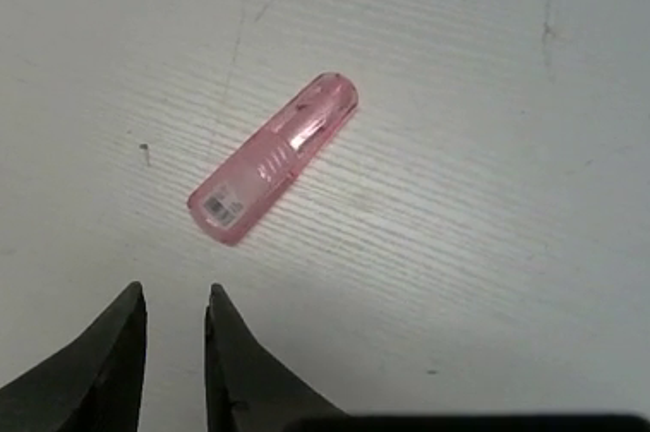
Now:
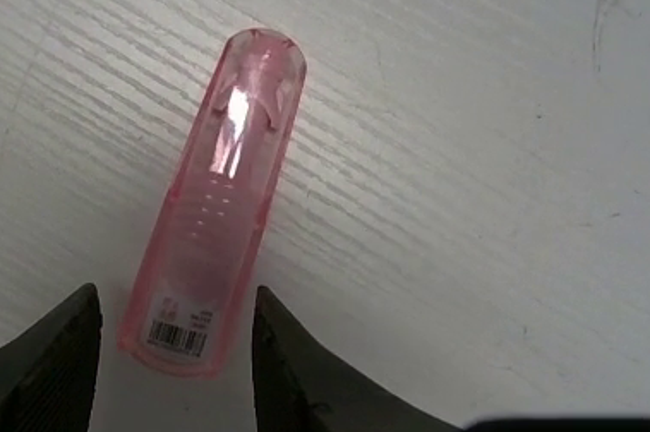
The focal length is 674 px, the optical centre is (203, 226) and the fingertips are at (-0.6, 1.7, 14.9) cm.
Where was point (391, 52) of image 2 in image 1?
[420, 93]
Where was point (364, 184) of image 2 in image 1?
[418, 173]
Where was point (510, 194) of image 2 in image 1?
[515, 162]
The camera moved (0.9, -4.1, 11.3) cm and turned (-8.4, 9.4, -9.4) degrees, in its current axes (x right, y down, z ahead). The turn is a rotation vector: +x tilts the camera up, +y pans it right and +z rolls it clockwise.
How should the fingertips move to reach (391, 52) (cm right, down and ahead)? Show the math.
Same point in image 1: (420, 93)
Lens distortion: small
With the camera's turn undone = (420, 93) rotated by (8.4, -9.4, 9.4) degrees = (335, 23)
Disparity in x = 335 − 391 = -56 px
Pixels from centre = 335 − 203 = 132 px
Depth = (focal length × move right − pixels from centre × move ahead) ÷ disparity = (674 × 0.9 − 132 × 11.3) ÷ (-56) = (606.6 − 1491.6) ÷ (-56) = -885 ÷ (-56) = 15.8 cm
Right of the camera = (x − centre x) × depth ÷ focal length = (391 − 203) × 15.8 ÷ 674 = 4.4 cm
Down from the camera = (y − centre y) × depth ÷ focal length = (52 − 226) × 15.8 ÷ 674 = -4.1 cm
From the fingertips = (right, down, depth) − fingertips = (4.4, -4.1, 15.8) − (-0.6, 1.7, 14.9) = (5.0, -5.8, 0.9) cm
Between the fingers? no
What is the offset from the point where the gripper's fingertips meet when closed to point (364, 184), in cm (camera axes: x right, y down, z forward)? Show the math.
Same point in image 1: (418, 173)
Lens distortion: small
With the camera's turn undone = (418, 173) rotated by (8.4, -9.4, 9.4) degrees = (318, 103)
Disparity in y = 103 − 184 = -81 px
Pixels from centre = 103 − 226 = -123 px
Depth = (focal length × move down − pixels from centre × move ahead) ÷ disparity = (674 × (-4.1) − (-123) × 11.3) ÷ (-81) = (-2763.4 − (-1389.9)) ÷ (-81) = -1373.5 ÷ (-81) = 17.0 cm
Right of the camera = (x − centre x) × depth ÷ focal length = (364 − 203) × 17.0 ÷ 674 = 4.1 cm
Down from the camera = (y − centre y) × depth ÷ focal length = (184 − 226) × 17.0 ÷ 674 = -1.1 cm
From the fingertips = (right, down, depth) − fingertips = (4.1, -1.1, 17.0) − (-0.6, 1.7, 14.9) = (4.7, -2.8, 2.1) cm
Between the fingers? no
